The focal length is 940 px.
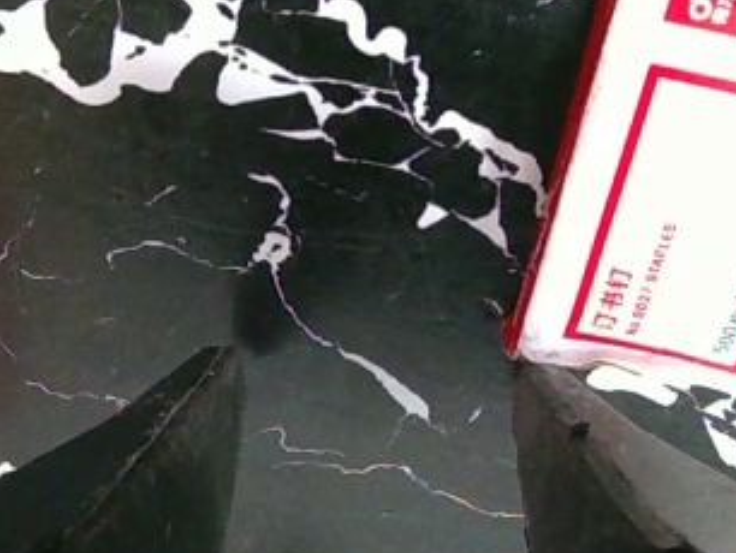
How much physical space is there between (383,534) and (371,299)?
0.163 ft

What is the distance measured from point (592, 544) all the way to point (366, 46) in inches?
2.87

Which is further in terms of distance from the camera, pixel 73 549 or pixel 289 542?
pixel 289 542

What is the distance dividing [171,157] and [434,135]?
0.040 metres

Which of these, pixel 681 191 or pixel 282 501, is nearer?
pixel 681 191

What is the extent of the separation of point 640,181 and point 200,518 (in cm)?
7.2

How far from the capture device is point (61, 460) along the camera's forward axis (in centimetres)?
9.8

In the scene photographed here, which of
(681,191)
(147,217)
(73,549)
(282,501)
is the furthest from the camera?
(282,501)

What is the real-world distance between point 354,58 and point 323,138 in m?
0.013

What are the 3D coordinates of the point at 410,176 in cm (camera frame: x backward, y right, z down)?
(-13.9, 0.6, -1.5)

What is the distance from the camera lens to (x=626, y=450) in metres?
0.100

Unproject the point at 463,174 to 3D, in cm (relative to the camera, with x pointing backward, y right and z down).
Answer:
(-13.8, 1.4, -1.5)

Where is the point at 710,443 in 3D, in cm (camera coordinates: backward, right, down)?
(-15.4, 5.7, 2.8)

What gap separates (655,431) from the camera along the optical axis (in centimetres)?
15.4

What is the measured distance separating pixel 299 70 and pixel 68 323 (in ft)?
0.202

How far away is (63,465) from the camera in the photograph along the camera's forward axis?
0.317ft

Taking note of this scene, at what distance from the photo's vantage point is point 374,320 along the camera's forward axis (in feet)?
0.498

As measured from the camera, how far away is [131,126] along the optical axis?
5.57 inches

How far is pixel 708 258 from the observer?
0.127 meters

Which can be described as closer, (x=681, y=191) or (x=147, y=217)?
(x=681, y=191)

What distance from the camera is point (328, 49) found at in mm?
132

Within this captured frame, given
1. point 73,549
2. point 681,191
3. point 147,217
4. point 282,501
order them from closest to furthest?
point 73,549
point 681,191
point 147,217
point 282,501

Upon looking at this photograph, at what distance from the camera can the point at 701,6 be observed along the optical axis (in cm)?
11.1
